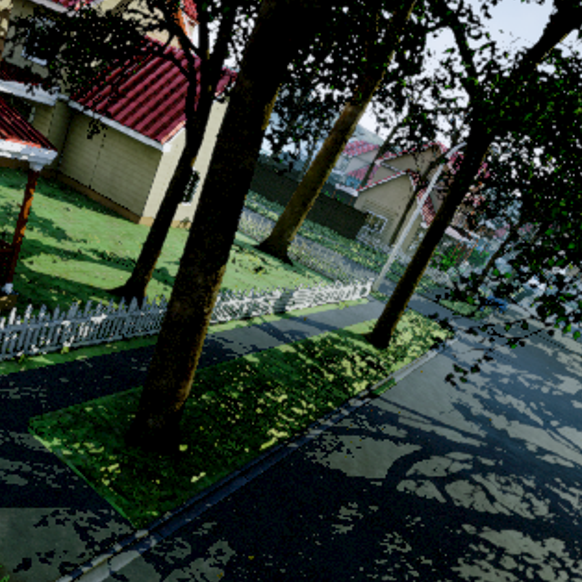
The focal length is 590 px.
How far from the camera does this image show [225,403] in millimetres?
13010

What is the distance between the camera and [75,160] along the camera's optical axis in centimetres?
2608

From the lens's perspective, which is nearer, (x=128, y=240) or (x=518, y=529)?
(x=518, y=529)

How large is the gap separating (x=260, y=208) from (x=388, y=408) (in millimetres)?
32353

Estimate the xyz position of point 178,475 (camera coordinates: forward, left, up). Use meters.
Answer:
(9.64, 1.92, -3.16)

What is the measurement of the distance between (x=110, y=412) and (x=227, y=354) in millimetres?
5592

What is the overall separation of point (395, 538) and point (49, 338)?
7739 mm

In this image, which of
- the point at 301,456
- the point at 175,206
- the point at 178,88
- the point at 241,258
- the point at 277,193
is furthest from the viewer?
the point at 277,193

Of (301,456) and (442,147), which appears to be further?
(442,147)

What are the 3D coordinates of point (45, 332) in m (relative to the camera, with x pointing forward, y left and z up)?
(12.06, 5.26, -0.86)

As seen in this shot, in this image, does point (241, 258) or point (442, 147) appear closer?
point (241, 258)

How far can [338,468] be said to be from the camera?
1267 cm

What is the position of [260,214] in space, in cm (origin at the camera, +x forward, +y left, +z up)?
(4636, 263, 539)

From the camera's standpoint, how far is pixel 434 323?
1326 inches

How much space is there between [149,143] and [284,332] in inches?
383

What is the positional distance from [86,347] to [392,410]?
9.38 meters

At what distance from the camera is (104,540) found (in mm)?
7370

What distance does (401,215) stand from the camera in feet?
180

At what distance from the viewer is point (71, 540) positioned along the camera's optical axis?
706 cm

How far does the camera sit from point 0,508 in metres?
6.91

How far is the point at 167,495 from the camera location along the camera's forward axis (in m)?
8.98

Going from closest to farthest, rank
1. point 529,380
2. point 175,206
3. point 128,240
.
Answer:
point 175,206, point 128,240, point 529,380

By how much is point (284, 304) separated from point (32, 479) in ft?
48.9
